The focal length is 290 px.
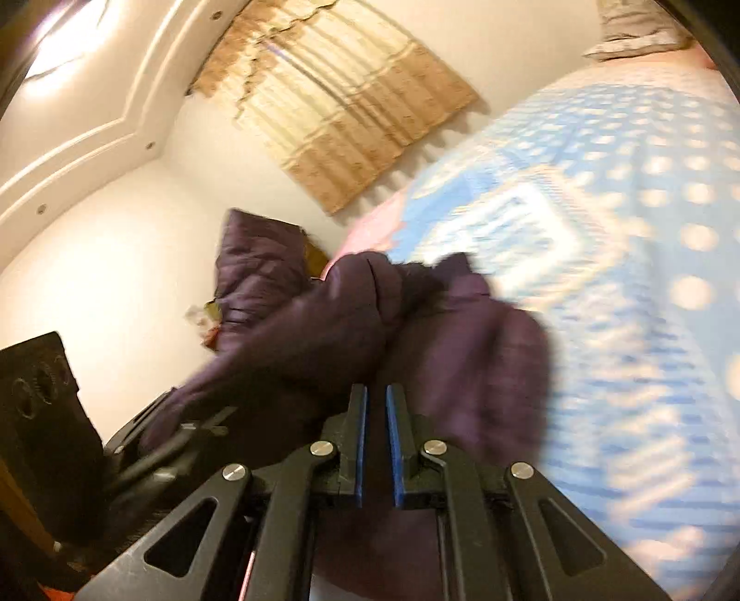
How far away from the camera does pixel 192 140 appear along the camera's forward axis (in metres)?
1.928

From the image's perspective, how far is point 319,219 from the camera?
231.3cm

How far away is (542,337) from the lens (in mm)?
174

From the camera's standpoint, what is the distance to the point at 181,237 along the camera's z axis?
204.7 centimetres

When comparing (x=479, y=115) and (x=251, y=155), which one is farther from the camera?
(x=251, y=155)

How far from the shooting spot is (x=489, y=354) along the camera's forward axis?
17.3cm

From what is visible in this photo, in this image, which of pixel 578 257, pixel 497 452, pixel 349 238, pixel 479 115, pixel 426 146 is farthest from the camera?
pixel 426 146

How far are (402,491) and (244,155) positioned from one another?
8.817ft

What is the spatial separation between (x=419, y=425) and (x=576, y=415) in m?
0.110

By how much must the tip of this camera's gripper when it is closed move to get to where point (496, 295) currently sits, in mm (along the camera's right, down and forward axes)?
(115, -58, 124)

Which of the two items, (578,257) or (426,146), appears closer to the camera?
(578,257)

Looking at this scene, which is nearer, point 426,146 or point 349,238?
point 349,238

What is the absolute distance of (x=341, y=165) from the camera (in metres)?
1.891

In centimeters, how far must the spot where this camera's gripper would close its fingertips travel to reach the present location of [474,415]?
5.9

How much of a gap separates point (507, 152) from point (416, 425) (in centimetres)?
64.3

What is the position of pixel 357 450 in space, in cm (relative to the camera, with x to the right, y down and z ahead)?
(-0.5, 3.8, 7.6)

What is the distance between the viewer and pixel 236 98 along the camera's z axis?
1.578 m

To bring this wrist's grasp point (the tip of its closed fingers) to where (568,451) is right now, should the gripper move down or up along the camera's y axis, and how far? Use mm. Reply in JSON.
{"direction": "down", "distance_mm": 36}

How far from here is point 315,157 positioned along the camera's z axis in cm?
188.6

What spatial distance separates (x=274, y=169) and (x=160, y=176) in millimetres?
1349

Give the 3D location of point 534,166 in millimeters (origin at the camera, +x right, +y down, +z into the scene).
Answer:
(262, -248, 361)

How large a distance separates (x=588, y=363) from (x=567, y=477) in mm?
73

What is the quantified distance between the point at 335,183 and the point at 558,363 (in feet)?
7.111

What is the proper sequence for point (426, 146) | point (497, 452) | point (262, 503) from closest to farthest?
1. point (262, 503)
2. point (497, 452)
3. point (426, 146)

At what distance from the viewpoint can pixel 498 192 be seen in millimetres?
401

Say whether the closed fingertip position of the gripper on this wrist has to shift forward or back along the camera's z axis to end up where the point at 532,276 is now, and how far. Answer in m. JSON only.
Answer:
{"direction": "forward", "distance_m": 0.103}

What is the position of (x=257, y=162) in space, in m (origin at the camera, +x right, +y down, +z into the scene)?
(-1.007, -1.342, 2.029)
